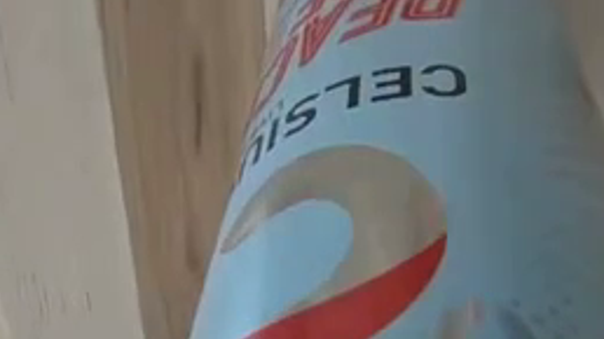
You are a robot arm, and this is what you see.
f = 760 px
Tell me the distance from the camera to point (591, 171).
(1) 8 centimeters
(2) 12 centimeters
Answer: 1
Please compare point (289, 185) and point (553, 38) and say which is nearer to the camera.
(1) point (289, 185)
(2) point (553, 38)
Answer: 1
Is the camera closer to point (148, 307) than to point (563, 176)?
(1) No
(2) Yes
Answer: 1
Does the camera see point (99, 234) at a greater distance than point (251, 220)?
(1) No
(2) Yes
Answer: 2
